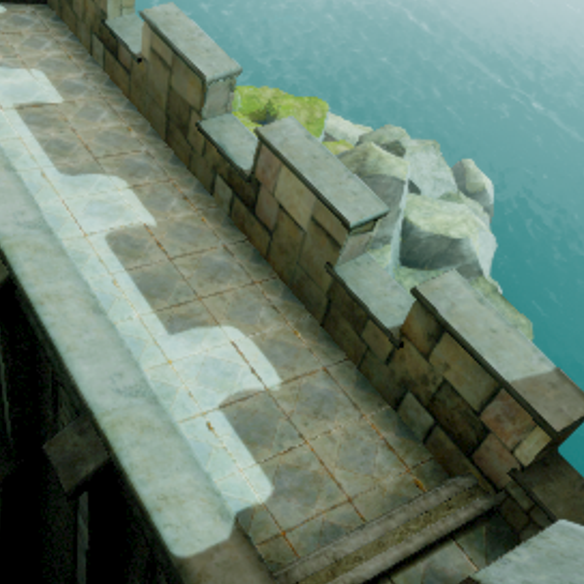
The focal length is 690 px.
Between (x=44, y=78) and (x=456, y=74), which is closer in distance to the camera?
(x=44, y=78)

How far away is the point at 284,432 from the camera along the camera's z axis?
8.61 metres

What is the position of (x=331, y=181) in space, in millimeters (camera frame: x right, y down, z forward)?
(494, -1451, 9614)

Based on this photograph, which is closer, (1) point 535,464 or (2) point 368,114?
(1) point 535,464

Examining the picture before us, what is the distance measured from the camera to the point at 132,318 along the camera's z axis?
9.40 meters

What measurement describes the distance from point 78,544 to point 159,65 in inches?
319

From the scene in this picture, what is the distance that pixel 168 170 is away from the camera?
40.0 ft

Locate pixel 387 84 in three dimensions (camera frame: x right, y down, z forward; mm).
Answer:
(9363, -20718, 73841)

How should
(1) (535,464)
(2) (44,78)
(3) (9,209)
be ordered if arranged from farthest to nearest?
(2) (44,78), (3) (9,209), (1) (535,464)

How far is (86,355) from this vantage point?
7982mm

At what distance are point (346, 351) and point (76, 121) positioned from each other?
22.2 ft

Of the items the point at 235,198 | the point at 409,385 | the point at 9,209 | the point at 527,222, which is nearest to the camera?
the point at 409,385

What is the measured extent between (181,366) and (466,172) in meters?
31.3

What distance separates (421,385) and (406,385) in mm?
276

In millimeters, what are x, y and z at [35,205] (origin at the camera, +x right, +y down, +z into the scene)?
(-3704, -1209, 9752)

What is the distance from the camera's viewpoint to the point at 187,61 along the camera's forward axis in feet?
37.2

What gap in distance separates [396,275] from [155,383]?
66.7 feet

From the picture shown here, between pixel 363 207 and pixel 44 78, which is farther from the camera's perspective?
pixel 44 78

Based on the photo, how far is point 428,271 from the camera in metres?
28.7

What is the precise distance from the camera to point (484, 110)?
237ft

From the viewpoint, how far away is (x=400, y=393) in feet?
30.0

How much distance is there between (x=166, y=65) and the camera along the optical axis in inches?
476

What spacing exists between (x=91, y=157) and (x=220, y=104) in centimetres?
242
